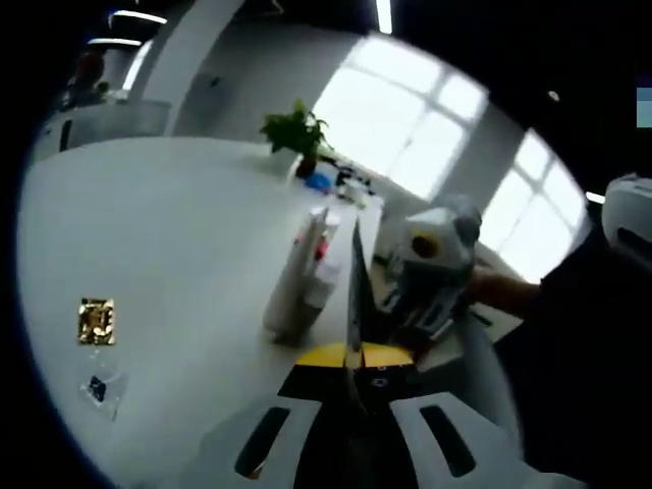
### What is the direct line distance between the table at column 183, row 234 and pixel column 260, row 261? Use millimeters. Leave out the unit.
159

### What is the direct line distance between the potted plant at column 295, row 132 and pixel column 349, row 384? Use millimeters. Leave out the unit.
1082

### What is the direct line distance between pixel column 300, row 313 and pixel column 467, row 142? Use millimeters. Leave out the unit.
2538

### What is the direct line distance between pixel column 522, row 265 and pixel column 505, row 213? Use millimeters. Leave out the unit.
830

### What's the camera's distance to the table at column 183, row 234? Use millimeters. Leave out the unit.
312

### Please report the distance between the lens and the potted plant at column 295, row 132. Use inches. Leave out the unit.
36.3

